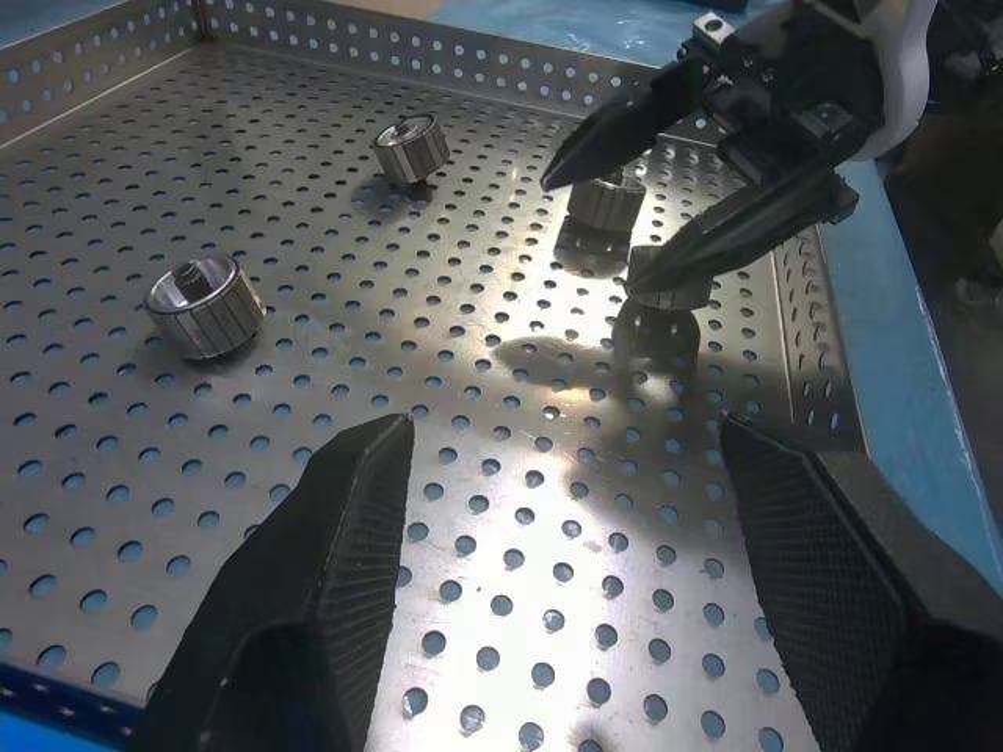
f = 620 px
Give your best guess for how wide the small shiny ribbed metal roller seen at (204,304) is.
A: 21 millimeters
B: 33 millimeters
B
